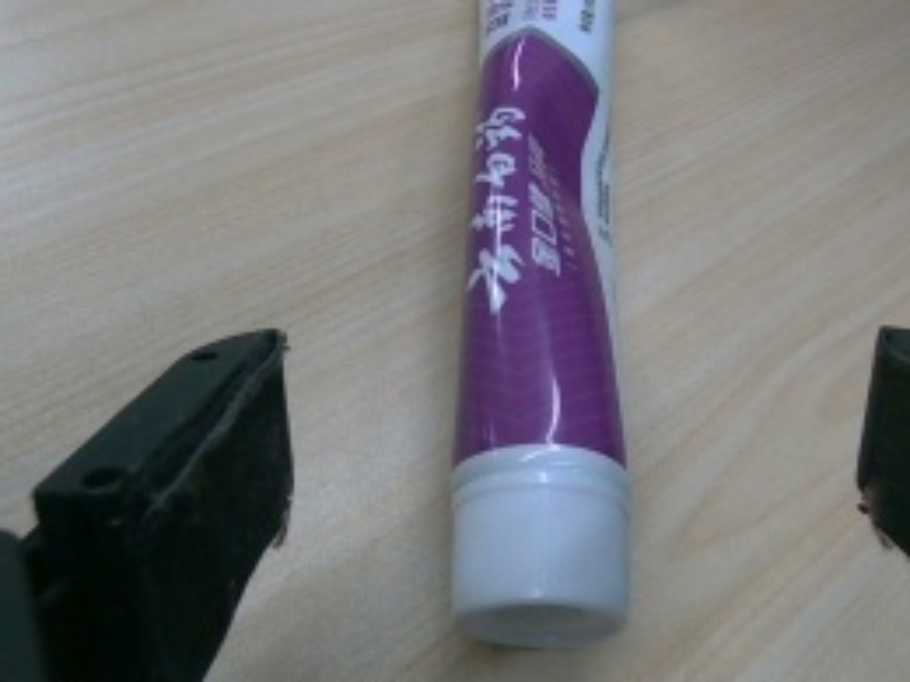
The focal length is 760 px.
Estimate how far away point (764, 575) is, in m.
0.14
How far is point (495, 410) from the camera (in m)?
0.12
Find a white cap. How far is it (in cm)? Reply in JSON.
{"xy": [540, 568], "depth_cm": 10.9}
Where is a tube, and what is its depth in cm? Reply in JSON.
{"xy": [540, 484], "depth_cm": 11.5}
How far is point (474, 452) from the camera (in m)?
0.12
